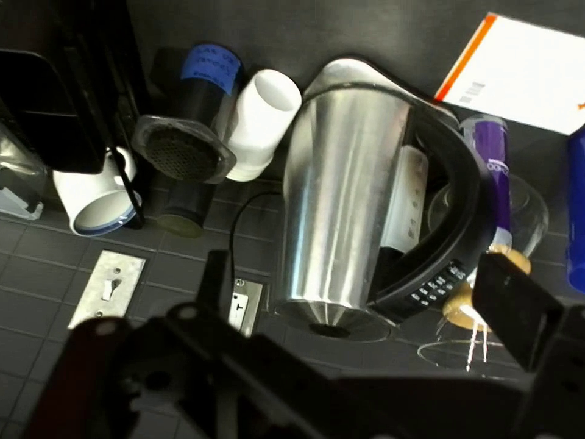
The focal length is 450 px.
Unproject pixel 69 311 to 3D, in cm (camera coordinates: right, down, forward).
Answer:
(-28.2, 11.7, 55.2)

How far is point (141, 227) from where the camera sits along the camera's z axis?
1.936 feet

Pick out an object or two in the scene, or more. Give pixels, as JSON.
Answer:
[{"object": "wood-collared glass carafe", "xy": [460, 314]}]

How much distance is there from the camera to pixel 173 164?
1.365ft

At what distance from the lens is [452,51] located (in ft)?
1.344

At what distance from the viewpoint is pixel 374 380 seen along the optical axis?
95 millimetres

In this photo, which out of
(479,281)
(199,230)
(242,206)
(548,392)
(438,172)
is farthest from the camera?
(242,206)

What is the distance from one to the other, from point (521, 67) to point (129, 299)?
500 millimetres

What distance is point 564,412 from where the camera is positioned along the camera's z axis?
0.077 m

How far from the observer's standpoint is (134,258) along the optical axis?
584mm

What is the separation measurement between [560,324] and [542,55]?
1.180 feet

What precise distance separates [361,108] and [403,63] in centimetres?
5.7

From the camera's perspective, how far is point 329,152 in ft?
1.411

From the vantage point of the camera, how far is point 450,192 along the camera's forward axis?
36.0 centimetres

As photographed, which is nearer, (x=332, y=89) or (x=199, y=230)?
(x=332, y=89)

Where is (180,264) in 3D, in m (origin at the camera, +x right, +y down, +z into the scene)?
(-0.149, 0.060, 0.583)

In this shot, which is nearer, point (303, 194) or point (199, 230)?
point (303, 194)

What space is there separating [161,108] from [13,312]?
1.047 feet
